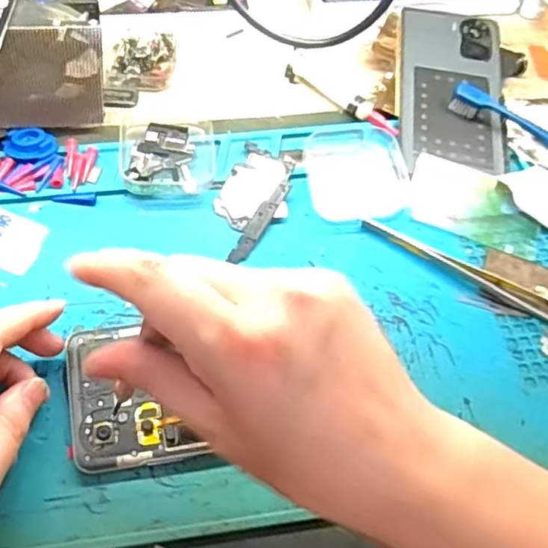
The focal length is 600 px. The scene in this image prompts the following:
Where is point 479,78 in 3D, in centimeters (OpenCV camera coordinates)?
(14.8, -14.6, 47.0)

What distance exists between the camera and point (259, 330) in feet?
0.635

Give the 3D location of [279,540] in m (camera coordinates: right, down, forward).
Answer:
(0.000, 0.129, 0.300)

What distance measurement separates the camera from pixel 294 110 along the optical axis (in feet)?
1.461

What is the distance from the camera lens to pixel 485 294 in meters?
0.393

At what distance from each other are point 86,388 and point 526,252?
0.285m

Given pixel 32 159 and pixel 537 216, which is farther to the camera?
pixel 537 216

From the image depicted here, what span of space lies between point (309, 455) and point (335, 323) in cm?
4.4

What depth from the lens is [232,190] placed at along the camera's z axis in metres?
0.387

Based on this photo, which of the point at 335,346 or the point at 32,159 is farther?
the point at 32,159

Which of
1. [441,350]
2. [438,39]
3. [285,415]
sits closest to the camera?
[285,415]

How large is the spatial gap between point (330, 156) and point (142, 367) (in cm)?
23.9

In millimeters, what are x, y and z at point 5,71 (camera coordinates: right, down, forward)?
(-164, -123, 337)

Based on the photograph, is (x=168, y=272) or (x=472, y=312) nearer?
(x=168, y=272)

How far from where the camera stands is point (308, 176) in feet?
1.332

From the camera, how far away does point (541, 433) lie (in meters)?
0.353

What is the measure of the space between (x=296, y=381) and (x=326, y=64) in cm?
33.8

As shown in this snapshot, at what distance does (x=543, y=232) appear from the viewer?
0.422m

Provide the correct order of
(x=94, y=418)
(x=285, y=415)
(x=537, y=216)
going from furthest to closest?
(x=537, y=216)
(x=94, y=418)
(x=285, y=415)

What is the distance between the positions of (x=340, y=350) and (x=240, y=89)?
0.971 ft

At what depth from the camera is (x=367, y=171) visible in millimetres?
415

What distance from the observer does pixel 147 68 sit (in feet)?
1.408

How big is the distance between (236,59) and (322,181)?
133 mm
